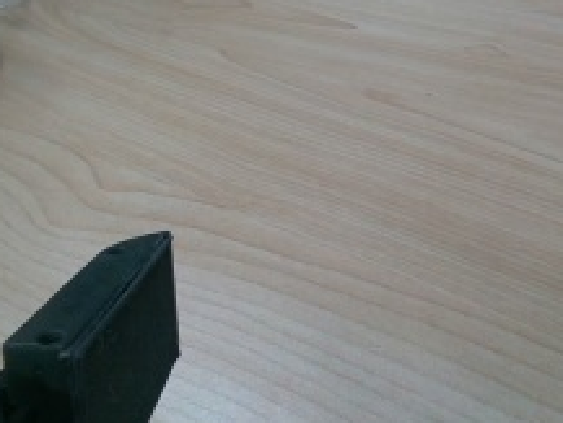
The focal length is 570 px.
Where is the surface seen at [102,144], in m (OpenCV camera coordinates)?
(-0.082, -0.031, 0.269)

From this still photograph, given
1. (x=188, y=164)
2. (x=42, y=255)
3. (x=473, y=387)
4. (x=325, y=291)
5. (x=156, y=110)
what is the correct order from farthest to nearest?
(x=156, y=110) → (x=188, y=164) → (x=42, y=255) → (x=325, y=291) → (x=473, y=387)

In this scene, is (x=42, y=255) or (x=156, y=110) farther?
(x=156, y=110)

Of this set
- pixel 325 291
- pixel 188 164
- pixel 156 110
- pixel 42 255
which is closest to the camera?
pixel 325 291

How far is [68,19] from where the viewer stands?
0.367m

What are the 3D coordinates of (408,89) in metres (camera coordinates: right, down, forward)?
(0.060, -0.057, 0.264)

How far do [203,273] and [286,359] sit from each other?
0.157 feet

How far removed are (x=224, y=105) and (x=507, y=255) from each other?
0.152 metres

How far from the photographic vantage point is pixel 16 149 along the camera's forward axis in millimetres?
276

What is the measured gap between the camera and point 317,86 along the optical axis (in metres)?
0.277

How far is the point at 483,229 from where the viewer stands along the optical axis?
7.82 inches

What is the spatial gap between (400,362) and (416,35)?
193 millimetres

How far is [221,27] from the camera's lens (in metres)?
0.332

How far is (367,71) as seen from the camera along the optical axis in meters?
0.280

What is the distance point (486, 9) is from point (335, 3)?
0.086 metres

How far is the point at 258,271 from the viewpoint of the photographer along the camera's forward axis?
0.664 feet

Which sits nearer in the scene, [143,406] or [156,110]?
[143,406]

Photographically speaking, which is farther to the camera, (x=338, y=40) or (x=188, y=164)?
(x=338, y=40)

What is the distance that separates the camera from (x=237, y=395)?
170mm

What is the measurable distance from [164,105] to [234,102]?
0.035 m

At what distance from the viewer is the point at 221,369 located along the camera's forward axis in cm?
17.7

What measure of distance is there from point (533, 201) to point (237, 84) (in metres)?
0.155

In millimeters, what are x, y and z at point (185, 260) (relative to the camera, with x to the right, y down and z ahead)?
(-35, 18, 211)
